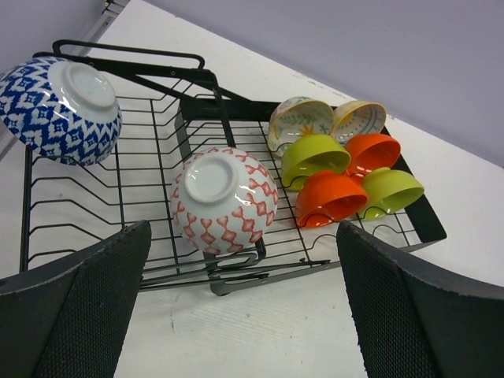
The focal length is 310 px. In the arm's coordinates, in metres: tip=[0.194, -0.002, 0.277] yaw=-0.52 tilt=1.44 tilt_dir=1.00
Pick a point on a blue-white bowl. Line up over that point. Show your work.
Blue-white bowl: pixel (58, 104)
Where the gripper would land: (165, 331)
Offset right in the image ≈ -0.136 m
Offset up in the image ≈ 0.146 m
Image right, in the arm's axes = (cos(yaw), sin(yaw)) = (cos(-0.52), sin(-0.52)) = (0.868, -0.497)
Image up, in the arm's axes = (-sin(yaw), cos(yaw)) = (0.497, 0.868)
Move = offset right × image right + offset up × image up = -0.136 × (0.868, -0.497) + 0.146 × (0.497, 0.868) = (-0.045, 0.194) m
Target = tip + move = (0.194, -0.002) + (-0.045, 0.194) = (0.149, 0.192) m
Distance to move = √((-0.045)² + 0.194²) = 0.199 m
Lined up already (within 0.02 m)? 0.199 ≥ 0.02, so no
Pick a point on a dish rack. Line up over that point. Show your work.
Dish rack: pixel (179, 113)
Where the gripper would land: (165, 331)
Offset right in the image ≈ -0.034 m, ignoring height (the point only appears right of the landing spot because of the viewpoint)
Offset up in the image ≈ 0.283 m
Image right, in the arm's axes = (cos(yaw), sin(yaw)) = (cos(-0.52), sin(-0.52)) = (0.868, -0.497)
Image up, in the arm's axes = (-sin(yaw), cos(yaw)) = (0.497, 0.868)
Move = offset right × image right + offset up × image up = -0.034 × (0.868, -0.497) + 0.283 × (0.497, 0.868) = (0.111, 0.263) m
Target = tip + move = (0.194, -0.002) + (0.111, 0.263) = (0.305, 0.261) m
Distance to move = √(0.111² + 0.263²) = 0.285 m
Lined up already (within 0.02 m)? 0.285 ≥ 0.02, so no
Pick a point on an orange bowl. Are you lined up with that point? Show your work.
Orange bowl: pixel (329, 197)
Where the gripper would land: (165, 331)
Offset right in the image ≈ 0.173 m
Offset up in the image ≈ 0.158 m
Image right, in the arm's axes = (cos(yaw), sin(yaw)) = (cos(-0.52), sin(-0.52)) = (0.868, -0.497)
Image up, in the arm's axes = (-sin(yaw), cos(yaw)) = (0.497, 0.868)
Move = offset right × image right + offset up × image up = 0.173 × (0.868, -0.497) + 0.158 × (0.497, 0.868) = (0.229, 0.051) m
Target = tip + move = (0.194, -0.002) + (0.229, 0.051) = (0.423, 0.049) m
Distance to move = √(0.229² + 0.051²) = 0.235 m
Lined up (within 0.02 m)? 0.235 ≥ 0.02, so no
